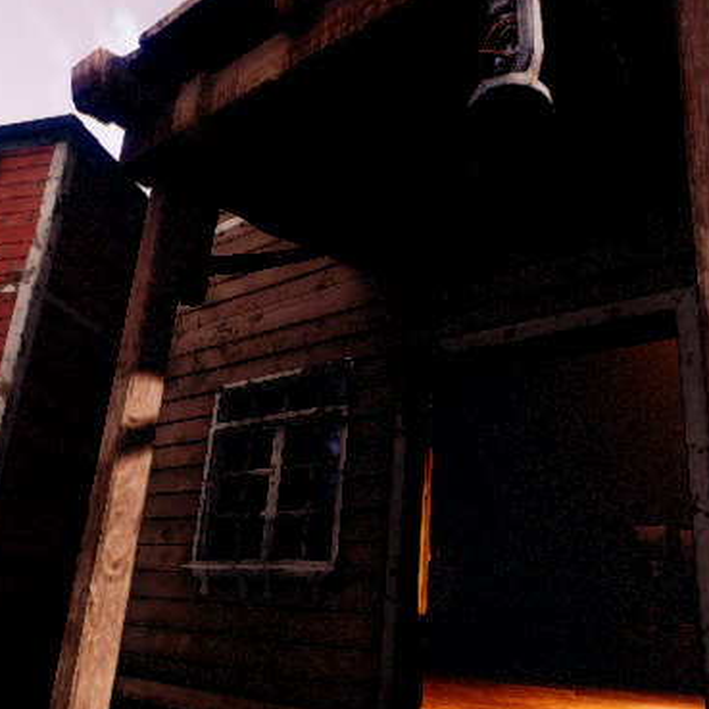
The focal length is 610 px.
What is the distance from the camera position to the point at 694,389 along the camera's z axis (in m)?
2.91

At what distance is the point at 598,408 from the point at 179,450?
6730 millimetres

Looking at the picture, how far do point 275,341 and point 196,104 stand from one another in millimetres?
2607

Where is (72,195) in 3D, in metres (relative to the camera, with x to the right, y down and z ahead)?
(-3.48, -1.88, 8.05)

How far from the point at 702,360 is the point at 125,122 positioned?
2853mm

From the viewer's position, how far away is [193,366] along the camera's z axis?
18.2 ft

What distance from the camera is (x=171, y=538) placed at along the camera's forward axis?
16.0 ft

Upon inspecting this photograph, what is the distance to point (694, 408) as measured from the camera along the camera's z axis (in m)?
2.87

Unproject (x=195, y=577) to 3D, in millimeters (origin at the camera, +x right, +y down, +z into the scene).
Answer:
(-1216, 1726, 4525)

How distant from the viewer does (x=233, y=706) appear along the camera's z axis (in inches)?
149

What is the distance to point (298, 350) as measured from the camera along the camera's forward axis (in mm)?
4831

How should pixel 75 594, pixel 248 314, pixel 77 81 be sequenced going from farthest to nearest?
pixel 248 314, pixel 77 81, pixel 75 594

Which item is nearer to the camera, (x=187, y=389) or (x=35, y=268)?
(x=187, y=389)

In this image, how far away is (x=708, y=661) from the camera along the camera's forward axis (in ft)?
7.95

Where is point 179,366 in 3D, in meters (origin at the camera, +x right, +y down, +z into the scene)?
(-1.59, 0.16, 5.67)

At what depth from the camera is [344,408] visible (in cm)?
426

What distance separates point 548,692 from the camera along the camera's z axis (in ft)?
18.7

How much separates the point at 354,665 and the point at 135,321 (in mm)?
2356

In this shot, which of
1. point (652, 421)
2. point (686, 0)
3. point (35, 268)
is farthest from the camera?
point (652, 421)

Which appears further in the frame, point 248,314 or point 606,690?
point 606,690

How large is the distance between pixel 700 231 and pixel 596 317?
6.57 feet

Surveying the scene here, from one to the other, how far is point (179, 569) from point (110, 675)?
2554 mm

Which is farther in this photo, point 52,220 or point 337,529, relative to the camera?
point 52,220
